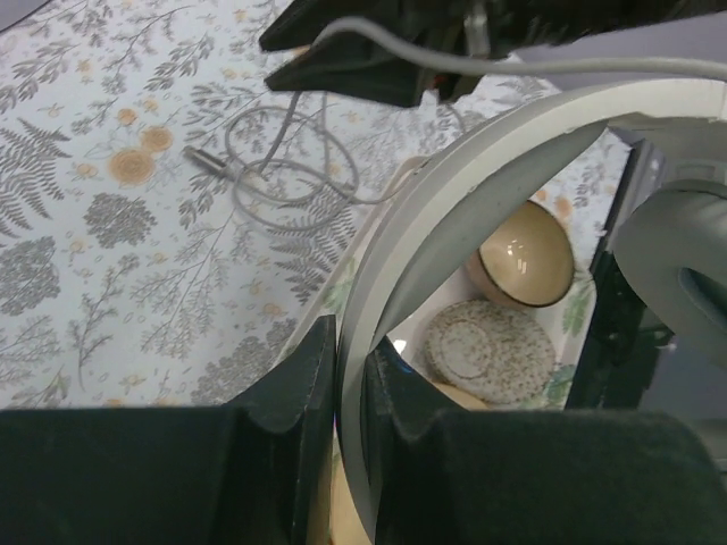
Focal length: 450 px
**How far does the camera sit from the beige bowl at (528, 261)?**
528 mm

